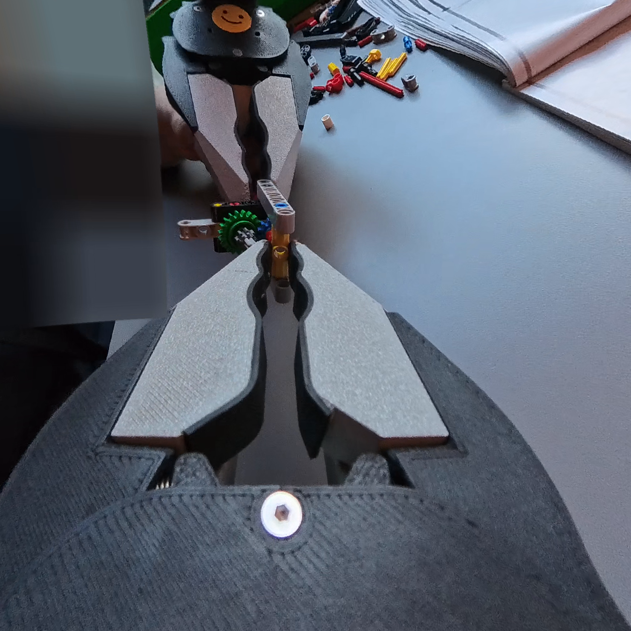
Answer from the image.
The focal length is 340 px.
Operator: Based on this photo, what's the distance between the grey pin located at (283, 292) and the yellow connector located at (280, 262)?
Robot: 1.4 centimetres.
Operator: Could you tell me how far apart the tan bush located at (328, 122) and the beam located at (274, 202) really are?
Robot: 16.8 centimetres.
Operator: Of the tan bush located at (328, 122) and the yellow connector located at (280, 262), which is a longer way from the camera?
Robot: The tan bush.
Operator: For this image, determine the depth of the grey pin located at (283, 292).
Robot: 14.2 centimetres.
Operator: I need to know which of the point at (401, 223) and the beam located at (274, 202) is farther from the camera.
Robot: The point at (401, 223).
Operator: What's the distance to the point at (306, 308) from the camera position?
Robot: 10.1 centimetres.
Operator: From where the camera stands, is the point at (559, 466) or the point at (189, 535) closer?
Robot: The point at (189, 535).
